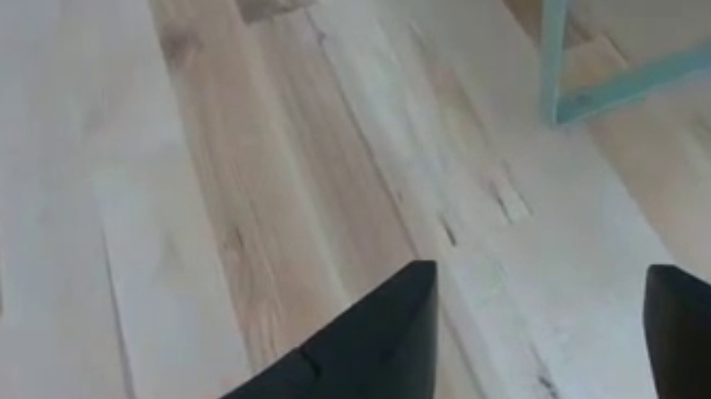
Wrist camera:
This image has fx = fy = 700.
- Looking at this photo, what's the depth of the spot at pixel (76, 76) (centimeters)? Digits only.
= 37.9
- Looking at this photo, what's the depth of the spot at pixel (96, 120) (centimeters)? Digits only.
= 36.3
- Looking at this photo, what's the depth of the spot at pixel (649, 107) (centimeters)? Digits only.
= 32.1
- Looking at this photo, what's the depth of the spot at pixel (295, 94) (centimeters)? Digits only.
= 35.5
- Looking at this photo, what's the depth of the spot at pixel (191, 248) (centimeters)? Digits only.
= 31.9
